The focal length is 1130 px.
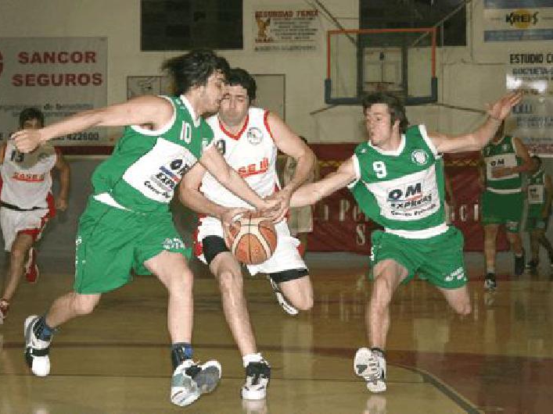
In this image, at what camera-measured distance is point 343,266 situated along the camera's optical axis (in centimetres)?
1730

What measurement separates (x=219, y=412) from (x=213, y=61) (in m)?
1.94

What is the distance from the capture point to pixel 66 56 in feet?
66.7

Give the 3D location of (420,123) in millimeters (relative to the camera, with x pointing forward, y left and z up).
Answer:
(19218, -2443, 1427)

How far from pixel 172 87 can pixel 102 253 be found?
105 centimetres

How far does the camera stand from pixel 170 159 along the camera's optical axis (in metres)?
6.26

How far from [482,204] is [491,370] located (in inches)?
262

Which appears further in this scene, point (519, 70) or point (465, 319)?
point (519, 70)

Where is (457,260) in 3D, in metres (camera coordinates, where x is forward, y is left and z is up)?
(7.61, -1.21, -0.36)

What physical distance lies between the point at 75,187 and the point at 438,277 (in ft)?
42.7

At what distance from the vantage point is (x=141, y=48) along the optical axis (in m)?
20.0

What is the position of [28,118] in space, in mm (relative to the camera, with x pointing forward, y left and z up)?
(10206, 2240, 802)

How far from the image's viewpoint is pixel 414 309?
11.6m

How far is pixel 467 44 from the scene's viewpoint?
63.5 feet

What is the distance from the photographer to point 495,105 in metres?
7.56

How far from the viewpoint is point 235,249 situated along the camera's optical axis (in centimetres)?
717

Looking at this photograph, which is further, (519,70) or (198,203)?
(519,70)

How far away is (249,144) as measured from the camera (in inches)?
294

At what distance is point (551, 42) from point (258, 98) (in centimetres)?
510

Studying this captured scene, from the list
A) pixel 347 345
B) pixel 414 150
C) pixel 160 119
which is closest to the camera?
pixel 160 119

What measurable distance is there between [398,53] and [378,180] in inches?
461

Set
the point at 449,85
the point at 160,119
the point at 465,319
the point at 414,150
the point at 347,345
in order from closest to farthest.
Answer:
1. the point at 160,119
2. the point at 414,150
3. the point at 347,345
4. the point at 465,319
5. the point at 449,85
